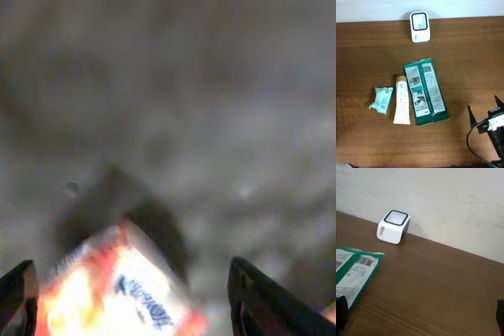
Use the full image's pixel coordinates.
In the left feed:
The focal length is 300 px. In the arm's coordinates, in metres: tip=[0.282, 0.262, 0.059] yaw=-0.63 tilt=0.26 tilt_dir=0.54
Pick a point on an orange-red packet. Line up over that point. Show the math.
Orange-red packet: pixel (115, 298)
Spot straight below the gripper: (127, 244)
Error right in the image ≈ -0.005 m
Error up in the image ≈ -0.020 m
Image right, in the arm's axes = (cos(yaw), sin(yaw)) = (cos(-0.63), sin(-0.63)) = (0.808, -0.589)
Image up, in the arm's axes = (-sin(yaw), cos(yaw)) = (0.589, 0.808)
Move = error right × image right + error up × image up = -0.005 × (0.808, -0.589) + (-0.020) × (0.589, 0.808) = (-0.016, -0.013) m
New position = tip + move = (0.282, 0.262) + (-0.016, -0.013) = (0.266, 0.249) m
Length of the move = √((-0.016)² + (-0.013)²) = 0.021 m
Already lined up (within 0.02 m)? 0.021 ≥ 0.02, so no
